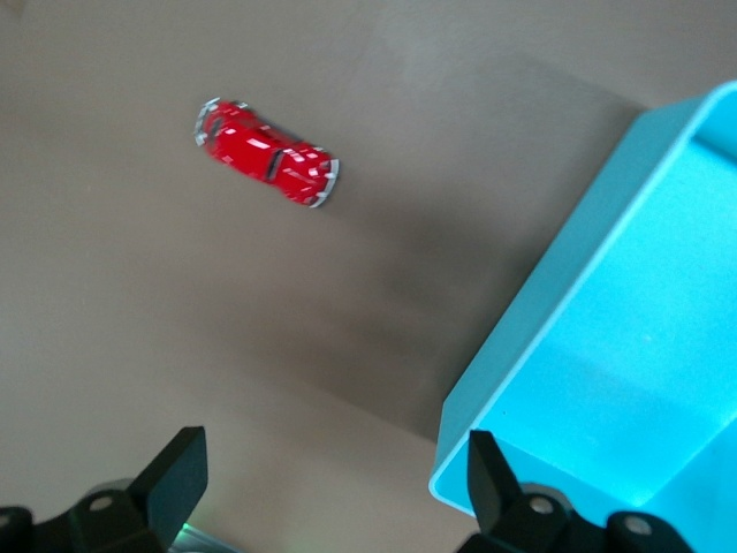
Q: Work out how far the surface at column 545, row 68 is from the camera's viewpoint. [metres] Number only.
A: 0.319
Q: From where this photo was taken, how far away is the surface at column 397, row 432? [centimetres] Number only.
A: 43.9
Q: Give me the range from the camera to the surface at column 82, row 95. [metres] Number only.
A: 0.370
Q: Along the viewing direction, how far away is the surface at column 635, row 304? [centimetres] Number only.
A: 36.5
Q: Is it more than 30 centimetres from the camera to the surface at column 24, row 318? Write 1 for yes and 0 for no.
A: 1
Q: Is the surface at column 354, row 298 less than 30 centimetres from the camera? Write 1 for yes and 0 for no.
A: 0
